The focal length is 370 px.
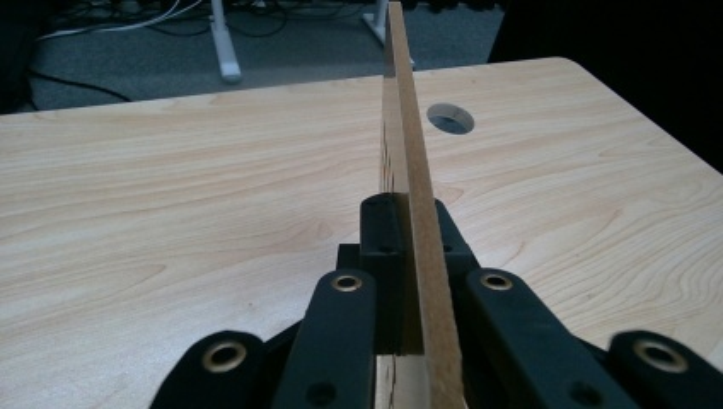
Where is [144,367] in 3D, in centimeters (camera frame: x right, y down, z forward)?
(-11.6, 8.6, 19.5)

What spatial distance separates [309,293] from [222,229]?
0.077 metres

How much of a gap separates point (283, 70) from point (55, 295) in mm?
1367

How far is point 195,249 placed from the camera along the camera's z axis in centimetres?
24.2

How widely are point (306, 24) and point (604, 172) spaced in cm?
164.0

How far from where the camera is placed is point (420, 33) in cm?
185.3

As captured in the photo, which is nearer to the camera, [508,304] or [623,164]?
[508,304]

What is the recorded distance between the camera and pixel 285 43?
1.576 meters

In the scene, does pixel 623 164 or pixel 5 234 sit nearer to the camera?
pixel 5 234

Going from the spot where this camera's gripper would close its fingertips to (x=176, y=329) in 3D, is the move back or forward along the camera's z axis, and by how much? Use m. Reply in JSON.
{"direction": "forward", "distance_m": 0.096}

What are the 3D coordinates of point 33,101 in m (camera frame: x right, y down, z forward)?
(-1.060, -0.335, 1.185)

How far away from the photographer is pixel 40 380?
185 mm

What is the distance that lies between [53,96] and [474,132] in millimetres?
1441

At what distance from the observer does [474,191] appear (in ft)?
1.033

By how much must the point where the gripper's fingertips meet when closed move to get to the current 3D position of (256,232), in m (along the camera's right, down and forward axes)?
(-0.083, 0.012, 0.144)

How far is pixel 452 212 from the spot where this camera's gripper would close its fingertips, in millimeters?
193

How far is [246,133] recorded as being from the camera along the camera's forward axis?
0.318 metres

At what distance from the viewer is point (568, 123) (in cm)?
40.2

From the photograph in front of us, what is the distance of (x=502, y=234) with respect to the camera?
11.41 inches

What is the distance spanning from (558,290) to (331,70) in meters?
1.396

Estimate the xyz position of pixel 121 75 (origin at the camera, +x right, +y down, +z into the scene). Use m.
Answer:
(-0.866, -0.466, 1.324)

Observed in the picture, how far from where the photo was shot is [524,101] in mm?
417

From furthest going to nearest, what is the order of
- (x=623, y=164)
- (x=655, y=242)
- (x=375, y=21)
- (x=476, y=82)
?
(x=375, y=21)
(x=476, y=82)
(x=623, y=164)
(x=655, y=242)

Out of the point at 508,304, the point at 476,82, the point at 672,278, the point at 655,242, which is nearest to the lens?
the point at 508,304

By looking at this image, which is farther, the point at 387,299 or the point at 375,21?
the point at 375,21

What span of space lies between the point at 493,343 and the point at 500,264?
22.6 cm

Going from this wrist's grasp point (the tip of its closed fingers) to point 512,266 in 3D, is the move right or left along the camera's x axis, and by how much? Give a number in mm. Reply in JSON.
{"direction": "right", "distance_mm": 101}
